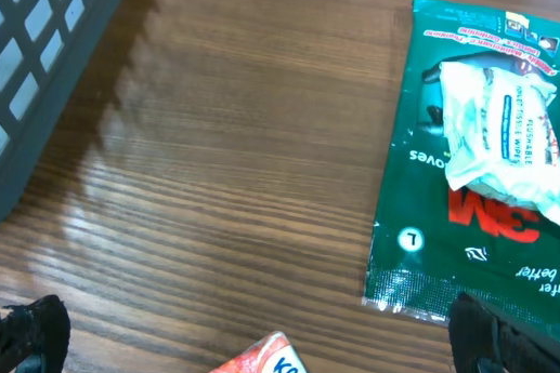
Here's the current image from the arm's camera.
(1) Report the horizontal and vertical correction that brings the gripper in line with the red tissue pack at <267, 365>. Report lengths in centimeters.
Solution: right: 0.1, then down: 8.3
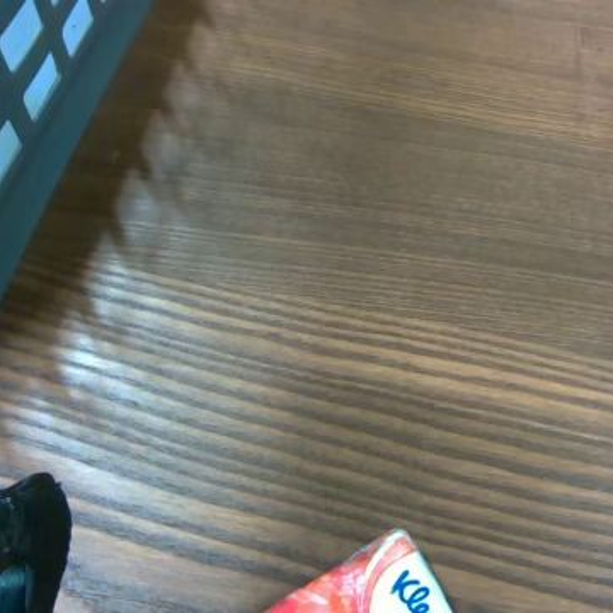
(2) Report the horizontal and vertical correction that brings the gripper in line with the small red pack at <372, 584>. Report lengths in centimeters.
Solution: left: 0.2, then down: 7.1
